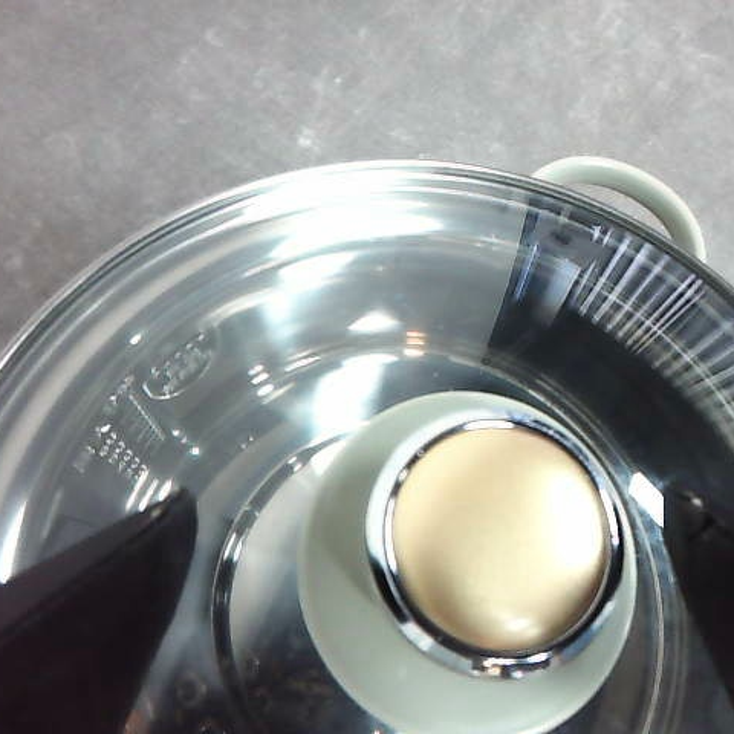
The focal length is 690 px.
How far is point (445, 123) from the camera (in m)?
0.396
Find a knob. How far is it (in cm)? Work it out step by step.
Position in the image: (499, 555)
Opposite edges: (420, 459), (580, 619)
Span in the image = sqrt((580 - 420)^2 + (619 - 459)^2) = 226 px
Physical span ≈ 3.9 cm
Depth = focal length * physical span / span in the image = 690 * 3.9 / 226 = 11.9 cm
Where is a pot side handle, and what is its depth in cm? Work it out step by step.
Position in the image: (618, 184)
Opposite edges: (558, 159), (701, 230)
Span in the image = sqrt((701 - 558)^2 + (230 - 159)^2) = 160 px
Physical span ≈ 5.6 cm
Depth = focal length * physical span / span in the image = 690 * 5.6 / 160 = 24.1 cm
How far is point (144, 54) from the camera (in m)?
0.385
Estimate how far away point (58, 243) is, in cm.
33.7
